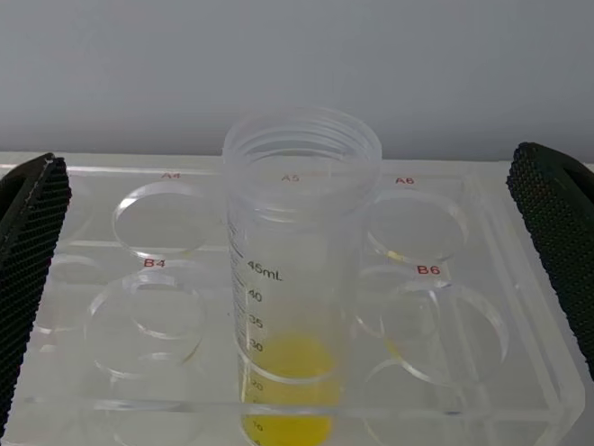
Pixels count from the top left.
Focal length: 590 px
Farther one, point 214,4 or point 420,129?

Point 420,129.

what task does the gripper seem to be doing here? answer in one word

grasping

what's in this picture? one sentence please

a clear plastic tube with some yellow liquid stands in a transparent rack with labeled holes, between two dark gripper fingers.

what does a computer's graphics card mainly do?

renders images for the screen

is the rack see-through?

yes, the rack is made of a clear material.

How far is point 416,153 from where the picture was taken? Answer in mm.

330 mm.

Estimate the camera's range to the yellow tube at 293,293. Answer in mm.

119 mm.

